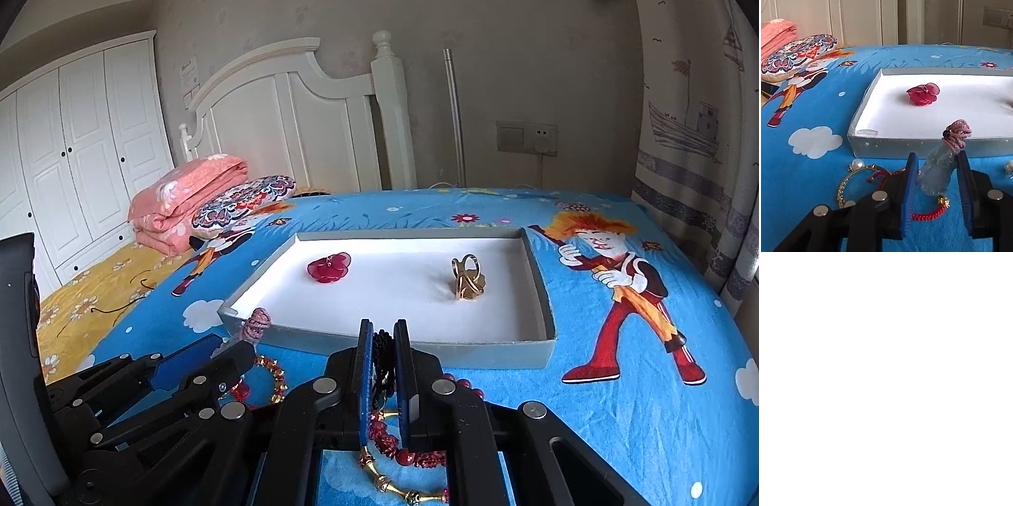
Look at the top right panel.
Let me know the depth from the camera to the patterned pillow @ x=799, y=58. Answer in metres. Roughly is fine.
0.66
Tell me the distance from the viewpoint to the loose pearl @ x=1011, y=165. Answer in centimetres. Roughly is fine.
17
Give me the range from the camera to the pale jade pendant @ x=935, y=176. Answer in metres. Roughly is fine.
0.12
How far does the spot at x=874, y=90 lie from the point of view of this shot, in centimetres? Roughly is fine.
30
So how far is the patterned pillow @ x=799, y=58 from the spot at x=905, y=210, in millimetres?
736
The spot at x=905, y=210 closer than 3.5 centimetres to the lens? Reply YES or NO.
NO
